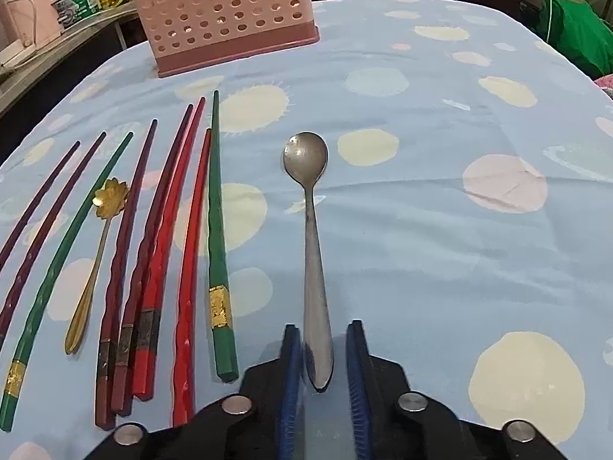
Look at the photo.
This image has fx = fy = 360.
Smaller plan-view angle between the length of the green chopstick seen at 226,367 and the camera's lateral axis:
82 degrees
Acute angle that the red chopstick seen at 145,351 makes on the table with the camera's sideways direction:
88 degrees
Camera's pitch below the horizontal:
48 degrees
